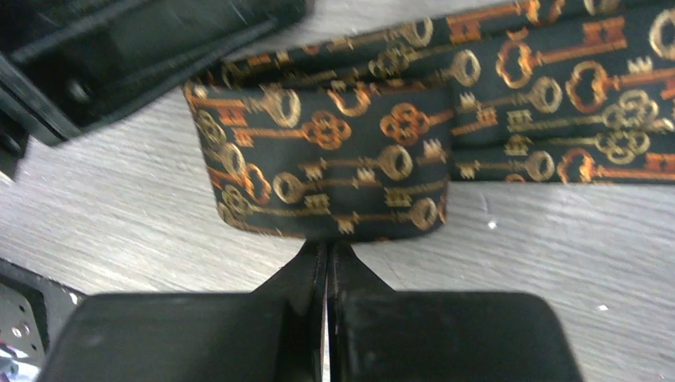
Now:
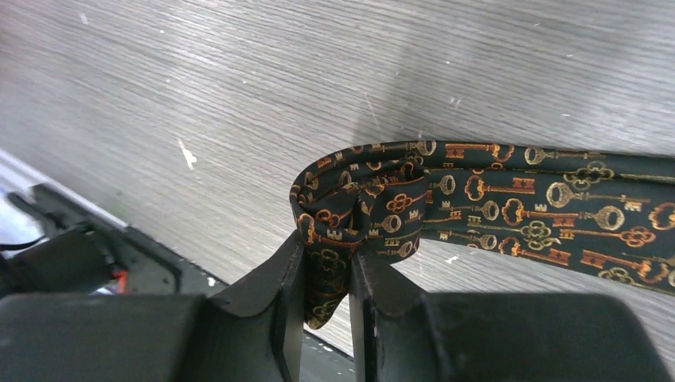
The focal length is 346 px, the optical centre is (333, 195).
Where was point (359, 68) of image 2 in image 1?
out of view
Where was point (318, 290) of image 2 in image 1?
moved
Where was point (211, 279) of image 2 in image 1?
[73, 295]
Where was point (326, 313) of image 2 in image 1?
moved
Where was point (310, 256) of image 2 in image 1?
on the gripper
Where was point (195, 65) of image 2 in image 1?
out of view
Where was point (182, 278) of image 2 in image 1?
[46, 300]
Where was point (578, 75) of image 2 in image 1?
out of view
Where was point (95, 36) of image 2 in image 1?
out of view
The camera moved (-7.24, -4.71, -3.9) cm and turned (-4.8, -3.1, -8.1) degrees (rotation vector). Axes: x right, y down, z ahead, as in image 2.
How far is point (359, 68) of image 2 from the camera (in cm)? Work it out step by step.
In image 1: out of view, so can't triangulate
Depth by eye ≈ 17.1 cm
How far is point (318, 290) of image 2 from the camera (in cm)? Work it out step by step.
In image 1: it moved, so can't triangulate
Depth by eye ≈ 11.6 cm
